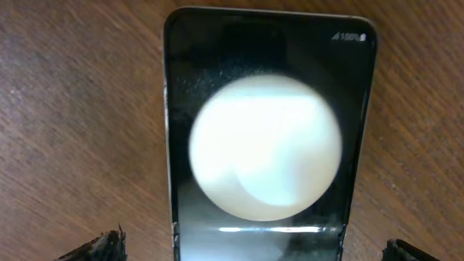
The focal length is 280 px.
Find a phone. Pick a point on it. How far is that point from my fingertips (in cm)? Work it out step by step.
Where the fingertips would meet: pixel (256, 252), depth ≈ 9.5 cm
Phone: pixel (269, 69), depth ≈ 9.7 cm
Forward = object depth - fingertip depth = 9.7 - 9.5 = 0.2 cm
Right of the fingertips ≈ 0.5 cm
Down from the fingertips ≈ -6.3 cm
Distance = √(forward² + right² + down²) = √(0.2² + 0.5² + (-6.3)²) = 6.3 cm
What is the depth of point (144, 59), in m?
0.10
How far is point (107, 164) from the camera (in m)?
0.11
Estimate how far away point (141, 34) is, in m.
0.10
